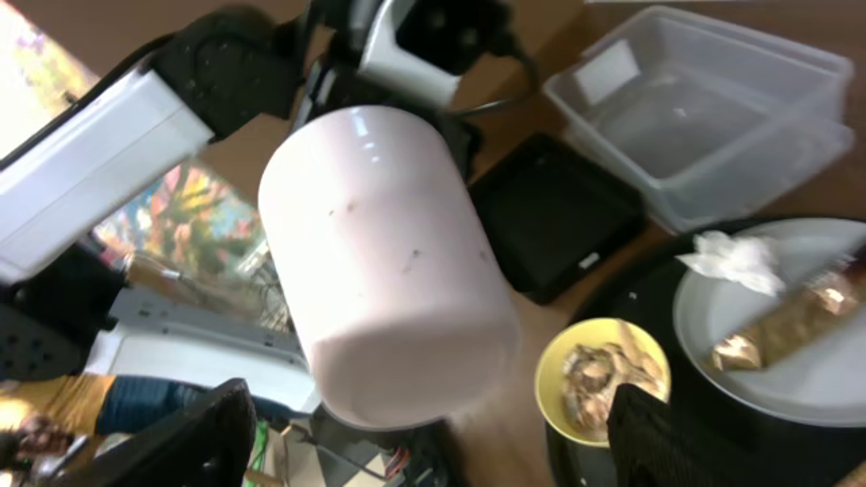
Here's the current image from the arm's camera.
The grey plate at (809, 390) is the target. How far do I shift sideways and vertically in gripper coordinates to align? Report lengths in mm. Right by 292mm, down by 172mm
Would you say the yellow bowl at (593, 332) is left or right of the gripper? Right
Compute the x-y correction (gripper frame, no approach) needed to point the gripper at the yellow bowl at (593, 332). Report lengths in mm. Right by 163mm, down by 193mm
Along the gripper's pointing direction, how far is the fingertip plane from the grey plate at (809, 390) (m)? 0.188m
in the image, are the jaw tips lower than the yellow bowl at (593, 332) Yes
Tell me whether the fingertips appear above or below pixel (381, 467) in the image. Above
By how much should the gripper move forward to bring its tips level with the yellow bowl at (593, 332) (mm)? 292mm
